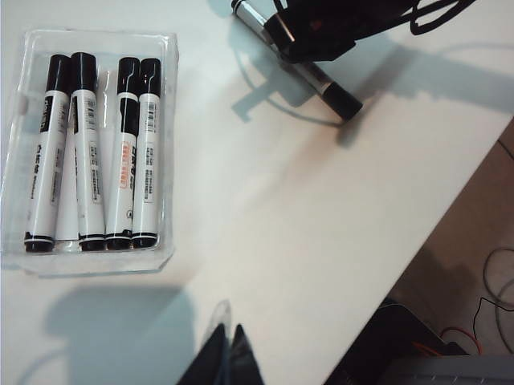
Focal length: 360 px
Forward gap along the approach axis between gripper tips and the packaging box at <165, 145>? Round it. Roughly 0.18 m ahead of the tips.
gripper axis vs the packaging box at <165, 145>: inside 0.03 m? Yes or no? no
